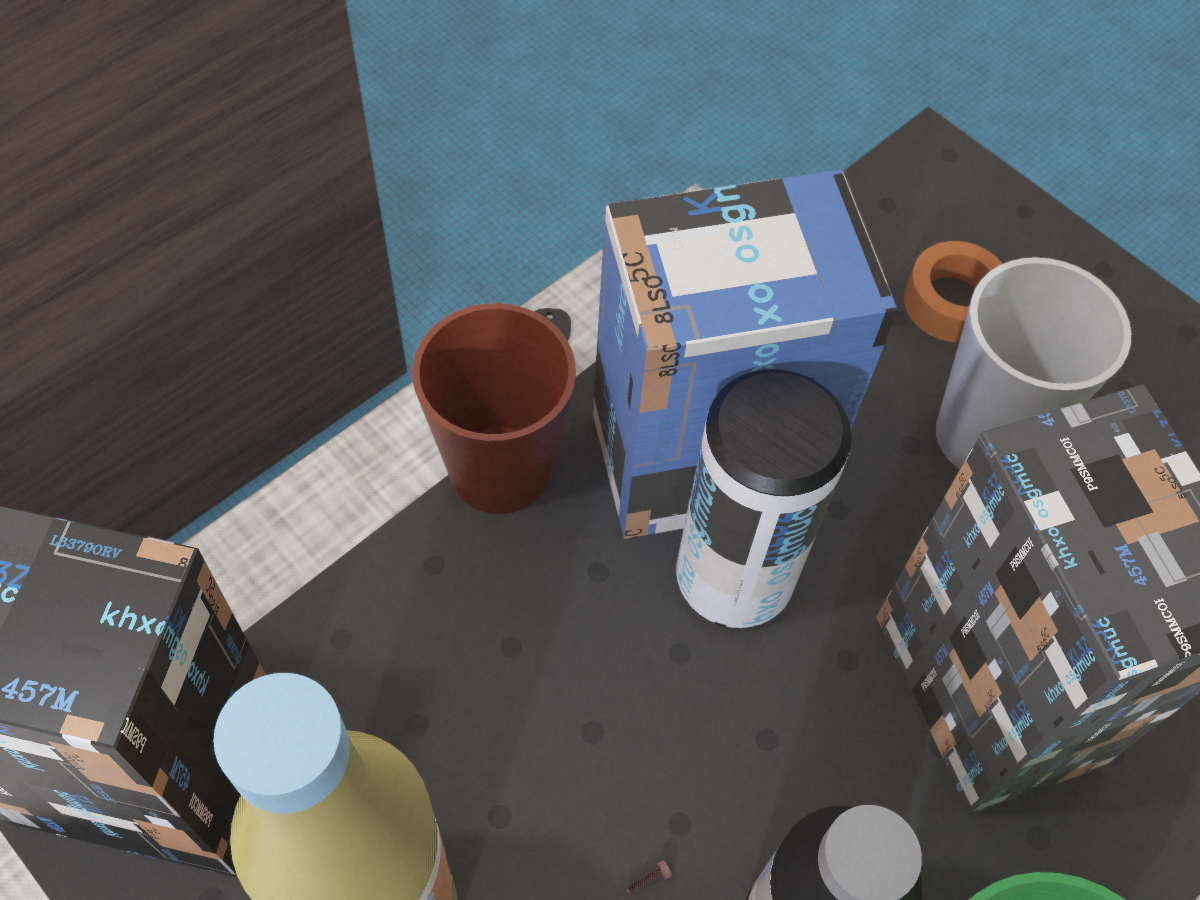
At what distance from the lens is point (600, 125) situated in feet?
5.049

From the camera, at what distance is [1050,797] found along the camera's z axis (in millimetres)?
551

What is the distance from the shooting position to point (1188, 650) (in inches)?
16.07

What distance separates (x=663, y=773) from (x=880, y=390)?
0.219m

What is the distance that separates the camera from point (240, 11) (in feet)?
2.885

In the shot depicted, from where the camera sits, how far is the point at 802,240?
49.3 centimetres

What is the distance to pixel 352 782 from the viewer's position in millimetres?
342

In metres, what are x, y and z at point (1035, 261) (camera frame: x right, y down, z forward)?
(0.187, -0.081, 0.568)

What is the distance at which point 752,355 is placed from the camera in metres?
0.486

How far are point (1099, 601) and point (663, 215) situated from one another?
0.677ft

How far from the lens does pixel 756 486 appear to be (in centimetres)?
46.9

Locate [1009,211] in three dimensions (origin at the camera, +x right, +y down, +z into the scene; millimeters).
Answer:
(218, -127, 705)

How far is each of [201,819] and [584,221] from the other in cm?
108.4

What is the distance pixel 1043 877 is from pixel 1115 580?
100mm

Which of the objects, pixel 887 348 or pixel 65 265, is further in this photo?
pixel 65 265

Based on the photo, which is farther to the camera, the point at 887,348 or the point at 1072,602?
the point at 887,348

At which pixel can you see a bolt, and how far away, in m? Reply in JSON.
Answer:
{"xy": [651, 877], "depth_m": 0.524}

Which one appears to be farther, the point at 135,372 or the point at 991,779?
the point at 135,372
